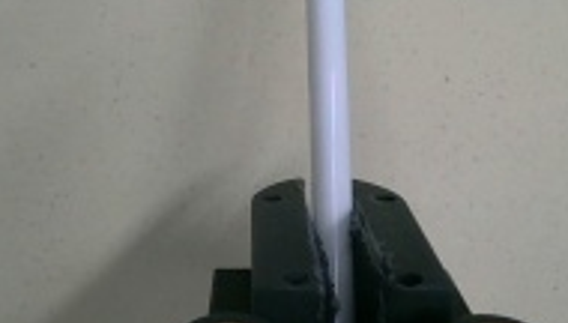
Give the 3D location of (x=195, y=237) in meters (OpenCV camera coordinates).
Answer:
(-0.016, 0.014, 0.120)

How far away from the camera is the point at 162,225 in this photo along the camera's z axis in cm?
11.9

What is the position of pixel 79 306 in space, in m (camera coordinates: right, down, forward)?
(-0.036, 0.025, 0.111)

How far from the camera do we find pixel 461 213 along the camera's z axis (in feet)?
0.440

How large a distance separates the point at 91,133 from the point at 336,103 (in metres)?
0.050

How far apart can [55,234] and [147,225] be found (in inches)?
0.64

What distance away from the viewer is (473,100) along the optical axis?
0.143 m

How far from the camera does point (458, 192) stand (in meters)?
0.135

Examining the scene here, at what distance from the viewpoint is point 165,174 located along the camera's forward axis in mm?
121

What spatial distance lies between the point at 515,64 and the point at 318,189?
0.245 feet

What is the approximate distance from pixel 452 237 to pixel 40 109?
0.276 feet

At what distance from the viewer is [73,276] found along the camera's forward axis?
0.112 meters

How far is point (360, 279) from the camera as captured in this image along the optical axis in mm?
84

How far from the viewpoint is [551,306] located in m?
0.133

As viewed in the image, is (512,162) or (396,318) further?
(512,162)

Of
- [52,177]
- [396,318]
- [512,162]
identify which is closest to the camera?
[396,318]

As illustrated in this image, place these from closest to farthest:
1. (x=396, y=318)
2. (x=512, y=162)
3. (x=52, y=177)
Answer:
1. (x=396, y=318)
2. (x=52, y=177)
3. (x=512, y=162)

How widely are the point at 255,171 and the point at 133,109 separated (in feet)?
0.086

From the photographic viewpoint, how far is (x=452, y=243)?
132 mm

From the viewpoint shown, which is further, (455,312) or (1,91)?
(1,91)

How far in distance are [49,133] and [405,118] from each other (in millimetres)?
71

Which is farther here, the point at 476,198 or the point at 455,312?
the point at 476,198

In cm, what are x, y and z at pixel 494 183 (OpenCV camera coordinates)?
(4.4, 0.5, 13.8)
